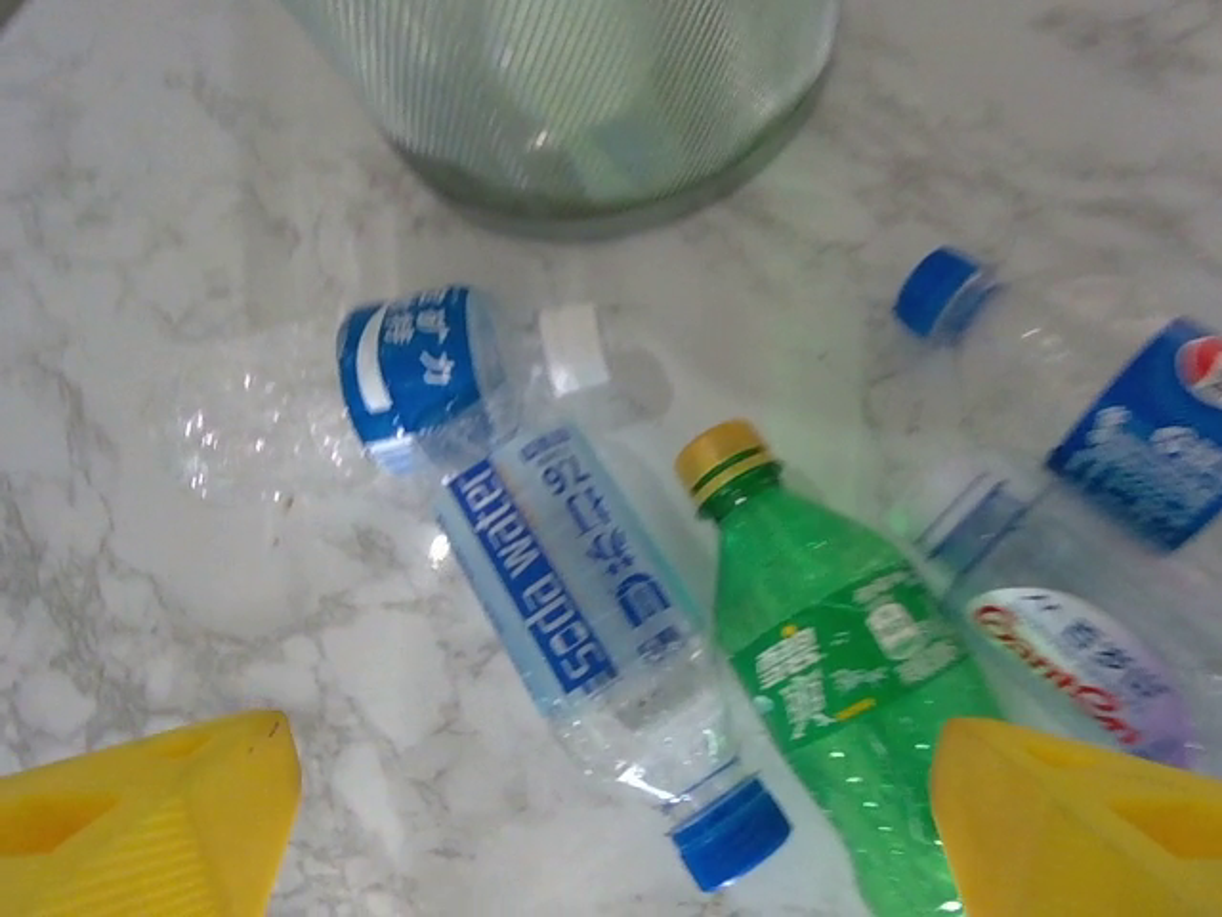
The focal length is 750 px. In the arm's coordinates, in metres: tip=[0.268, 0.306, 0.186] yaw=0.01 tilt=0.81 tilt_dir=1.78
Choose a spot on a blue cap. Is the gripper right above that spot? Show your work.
Blue cap: at (739, 830)
Where the gripper would land: (710, 752)
Error right in the picture ≈ 0.008 m
Error up in the picture ≈ -0.020 m
Picture right, in the arm's axes = (cos(yaw), sin(yaw)) = (cos(0.01), sin(0.01)) = (1.000, 0.010)
Picture up, in the arm's axes = (-sin(yaw), cos(yaw)) = (-0.010, 1.000)
Move = error right × picture right + error up × picture up = 0.008 × (1.000, 0.010) + (-0.020) × (-0.010, 1.000) = (0.008, -0.020) m
New position = tip + move = (0.268, 0.306) + (0.008, -0.020) = (0.276, 0.286) m
Distance to move = √(0.008² + (-0.020)²) = 0.022 m
Lined up (within 0.02 m)? 0.022 ≥ 0.02, so no
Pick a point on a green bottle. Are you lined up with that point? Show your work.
Green bottle: at (846, 654)
Where the gripper would land: (710, 752)
Error right in the picture ≈ 0.038 m
Error up in the picture ≈ 0.024 m
Picture right, in the arm's axes = (cos(yaw), sin(yaw)) = (cos(0.01), sin(0.01)) = (1.000, 0.010)
Picture up, in the arm's axes = (-sin(yaw), cos(yaw)) = (-0.010, 1.000)
Move = error right × picture right + error up × picture up = 0.038 × (1.000, 0.010) + 0.024 × (-0.010, 1.000) = (0.038, 0.024) m
New position = tip + move = (0.268, 0.306) + (0.038, 0.024) = (0.306, 0.330) m
Distance to move = √(0.038² + 0.024²) = 0.045 m
Lined up (within 0.02 m)? 0.045 ≥ 0.02, so no
